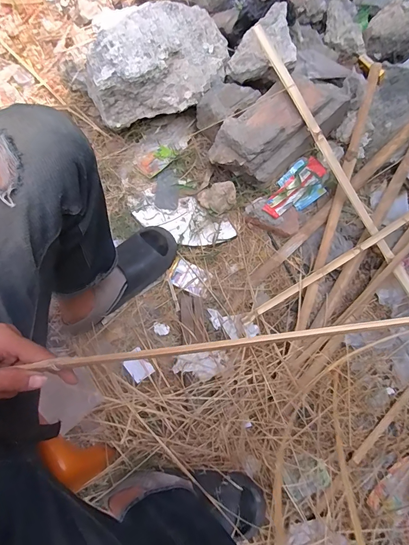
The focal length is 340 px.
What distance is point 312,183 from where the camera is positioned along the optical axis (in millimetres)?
870

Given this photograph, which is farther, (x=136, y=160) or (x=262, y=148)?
(x=136, y=160)

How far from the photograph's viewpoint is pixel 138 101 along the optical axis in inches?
31.30

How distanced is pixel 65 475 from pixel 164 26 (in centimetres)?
94.7

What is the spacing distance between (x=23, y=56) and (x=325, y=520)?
4.396 feet

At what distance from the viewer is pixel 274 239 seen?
2.843ft

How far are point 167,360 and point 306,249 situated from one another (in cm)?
43.5

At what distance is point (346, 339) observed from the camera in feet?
2.614

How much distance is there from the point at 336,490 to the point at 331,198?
2.164ft

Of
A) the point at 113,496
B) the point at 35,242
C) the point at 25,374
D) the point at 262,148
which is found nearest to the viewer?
the point at 25,374

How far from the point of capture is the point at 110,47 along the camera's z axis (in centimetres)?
72.3

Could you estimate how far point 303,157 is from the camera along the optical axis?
89.4 centimetres

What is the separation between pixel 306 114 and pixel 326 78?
0.759ft

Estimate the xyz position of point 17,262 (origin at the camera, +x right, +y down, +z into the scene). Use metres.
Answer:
(-0.203, -0.011, 0.368)

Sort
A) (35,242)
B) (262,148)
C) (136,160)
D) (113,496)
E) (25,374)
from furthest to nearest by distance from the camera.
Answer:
(136,160), (262,148), (113,496), (35,242), (25,374)

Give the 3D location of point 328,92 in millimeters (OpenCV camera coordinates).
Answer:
(300, -436, 821)

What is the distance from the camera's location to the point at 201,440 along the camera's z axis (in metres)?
0.715

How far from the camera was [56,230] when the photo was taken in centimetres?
39.1

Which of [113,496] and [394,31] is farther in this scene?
[394,31]

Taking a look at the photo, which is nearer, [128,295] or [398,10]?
[128,295]

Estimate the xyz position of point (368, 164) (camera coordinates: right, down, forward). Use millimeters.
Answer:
(415, -273, 854)

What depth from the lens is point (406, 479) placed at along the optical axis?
717mm

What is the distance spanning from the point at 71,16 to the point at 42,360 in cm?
106.9
